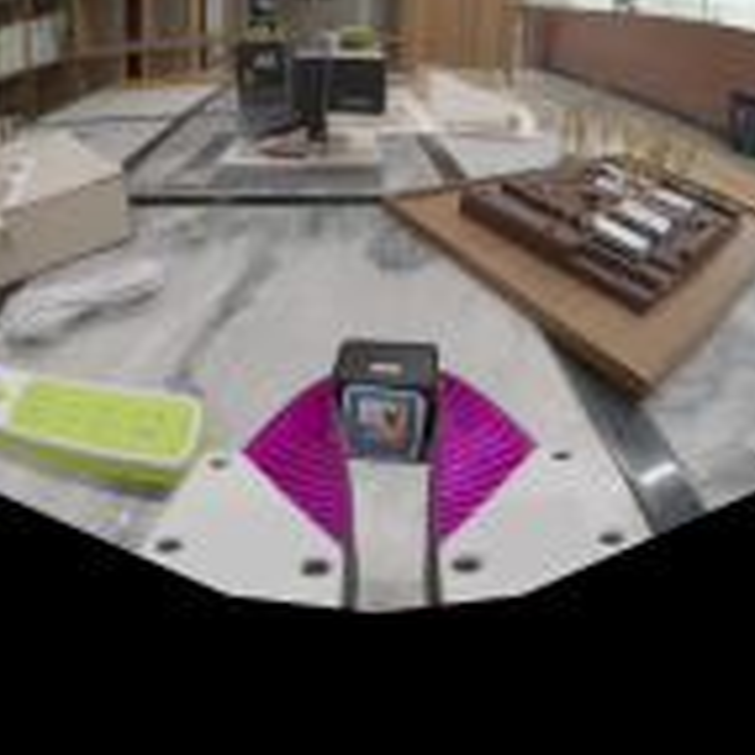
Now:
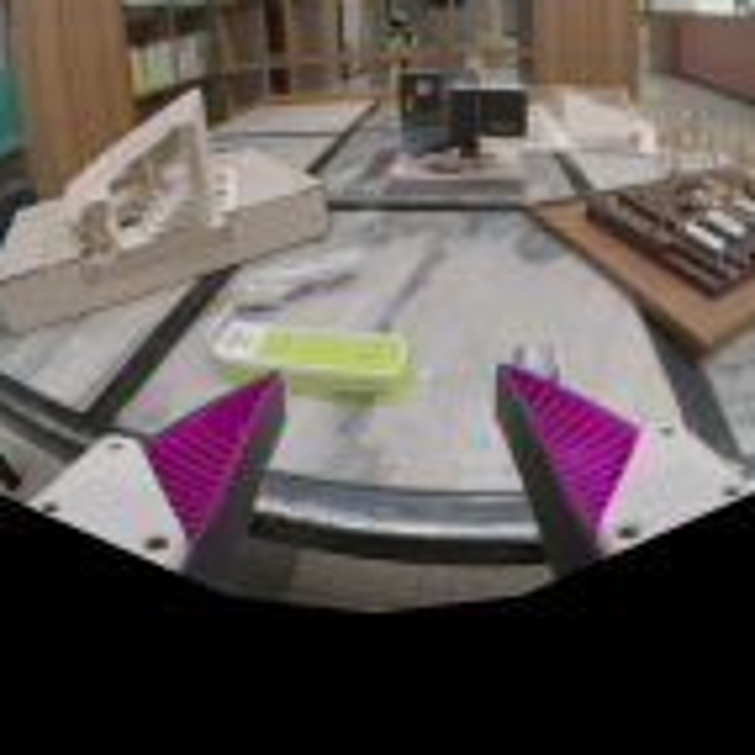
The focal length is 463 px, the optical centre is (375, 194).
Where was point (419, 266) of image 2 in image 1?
[239, 280]
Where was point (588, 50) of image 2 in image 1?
[459, 36]
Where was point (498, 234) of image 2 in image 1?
[347, 235]
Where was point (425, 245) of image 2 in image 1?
[250, 250]
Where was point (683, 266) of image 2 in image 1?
[598, 273]
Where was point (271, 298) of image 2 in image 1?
[45, 328]
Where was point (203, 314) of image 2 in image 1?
out of view
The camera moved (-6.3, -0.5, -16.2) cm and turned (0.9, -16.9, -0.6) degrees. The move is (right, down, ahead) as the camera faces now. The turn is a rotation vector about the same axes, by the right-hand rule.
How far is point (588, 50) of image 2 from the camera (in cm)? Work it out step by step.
Same point in image 1: (459, 36)
Lens distortion: too large to triangulate
Estimated depth ≈ 263.5 cm
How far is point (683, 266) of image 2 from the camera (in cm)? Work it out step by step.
Same point in image 1: (598, 273)
Lens distortion: too large to triangulate
Estimated depth ≈ 51.9 cm
